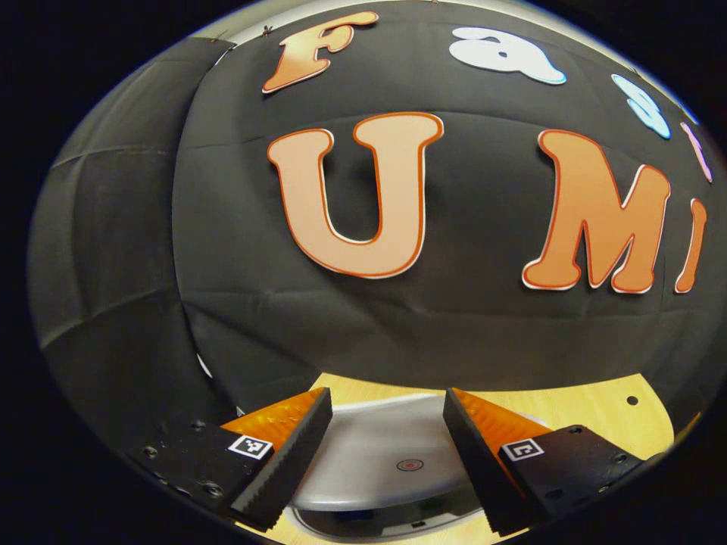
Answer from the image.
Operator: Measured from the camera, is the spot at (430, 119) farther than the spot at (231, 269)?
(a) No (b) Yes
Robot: a
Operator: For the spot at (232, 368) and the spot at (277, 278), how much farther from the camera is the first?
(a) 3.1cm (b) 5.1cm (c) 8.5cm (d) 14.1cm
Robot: c
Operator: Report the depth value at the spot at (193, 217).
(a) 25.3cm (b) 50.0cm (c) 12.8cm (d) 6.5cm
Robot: b
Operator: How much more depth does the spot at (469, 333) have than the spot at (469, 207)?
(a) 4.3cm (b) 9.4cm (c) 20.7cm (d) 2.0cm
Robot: b
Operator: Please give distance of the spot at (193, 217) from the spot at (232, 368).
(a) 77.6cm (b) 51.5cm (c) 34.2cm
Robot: b
